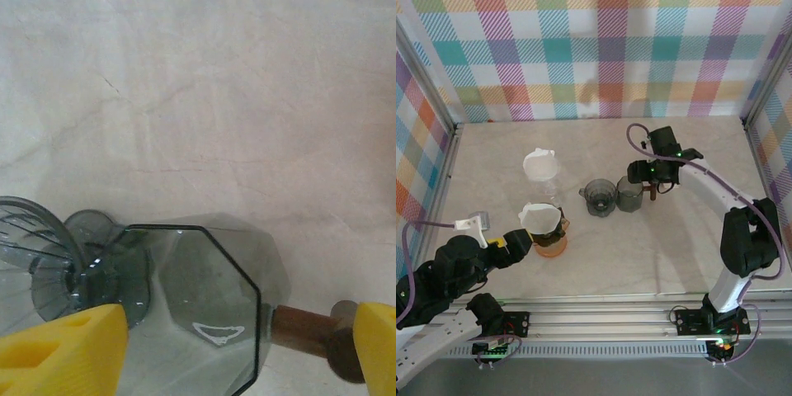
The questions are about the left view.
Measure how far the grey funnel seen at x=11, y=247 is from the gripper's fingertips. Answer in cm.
16.8
